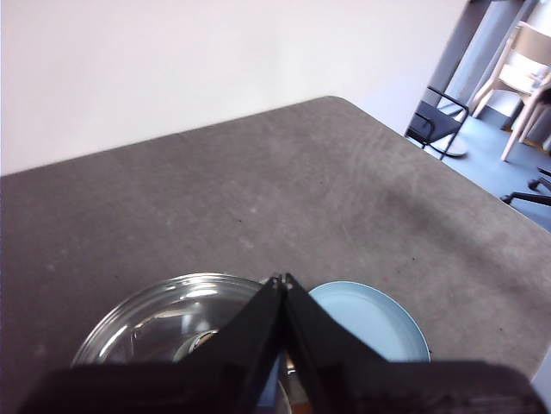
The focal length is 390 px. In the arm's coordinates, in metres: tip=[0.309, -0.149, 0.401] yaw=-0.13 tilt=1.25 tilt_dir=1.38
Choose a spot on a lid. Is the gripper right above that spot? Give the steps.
Lid: at (163, 318)
Going straight down, the gripper lands: below the image
Offset right in the image ≈ -0.078 m
Offset up in the image ≈ 0.158 m
Image right, in the arm's axes = (cos(yaw), sin(yaw)) = (cos(-0.13), sin(-0.13)) = (0.992, -0.130)
Image up, in the arm's axes = (-sin(yaw), cos(yaw)) = (0.130, 0.992)
Move = offset right × image right + offset up × image up = -0.078 × (0.992, -0.130) + 0.158 × (0.130, 0.992) = (-0.057, 0.167) m
Target = tip + move = (0.309, -0.149) + (-0.057, 0.167) = (0.252, 0.018) m
Length of the move = √((-0.057)² + 0.167²) = 0.176 m
Lined up (within 0.02 m)? 0.176 ≥ 0.02, so no
